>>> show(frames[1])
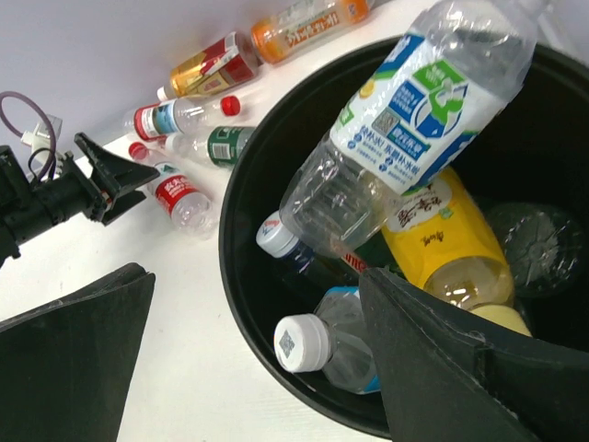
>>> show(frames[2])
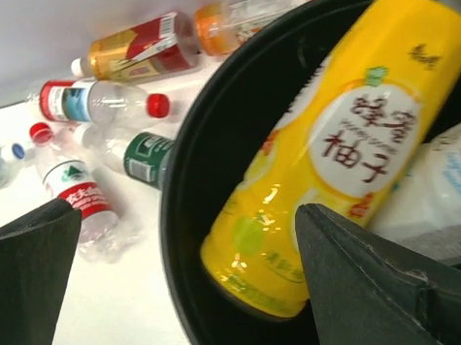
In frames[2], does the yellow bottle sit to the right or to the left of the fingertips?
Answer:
Right
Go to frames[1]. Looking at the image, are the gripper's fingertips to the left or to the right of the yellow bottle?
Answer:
Left
